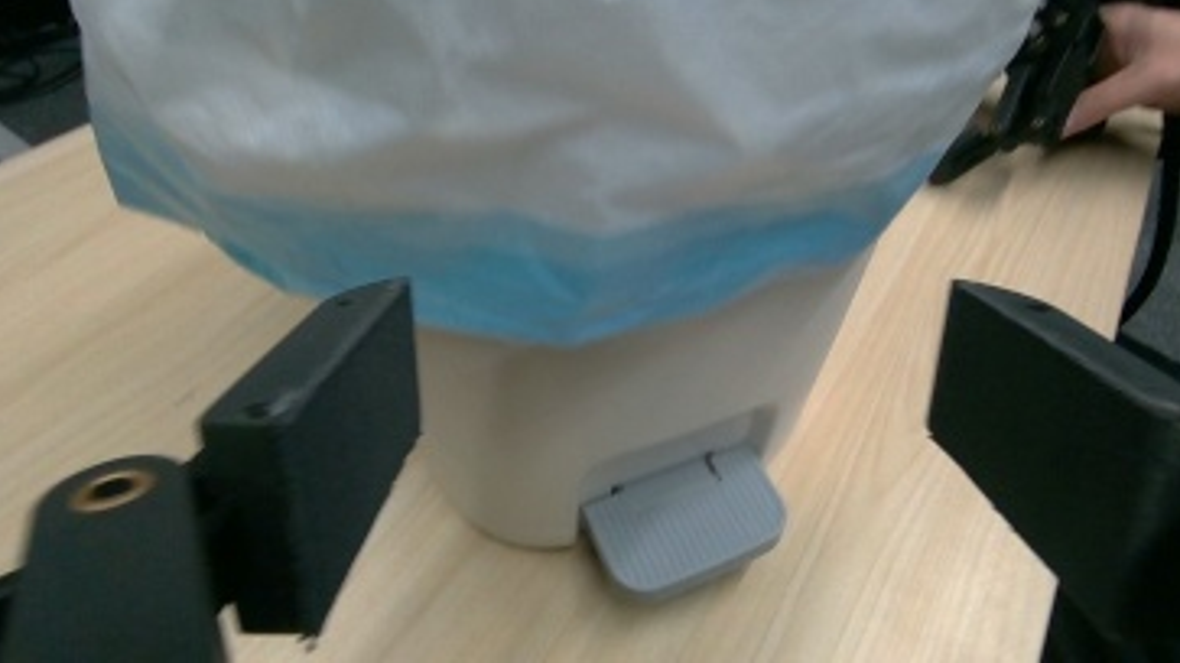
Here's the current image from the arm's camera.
Operator: The grey push button at pixel [687, 521], length end to end? Give it in centimeters. Say it as you would aloud.
Robot: seven centimetres
Operator: Which is closer: the grey push button at pixel [687, 521], the blue-white bag liner at pixel [586, 102]?
Robot: the blue-white bag liner
Operator: The grey push button at pixel [687, 521]: how wide? Give it in centimeters. Say it as you would aloud.
Robot: four centimetres
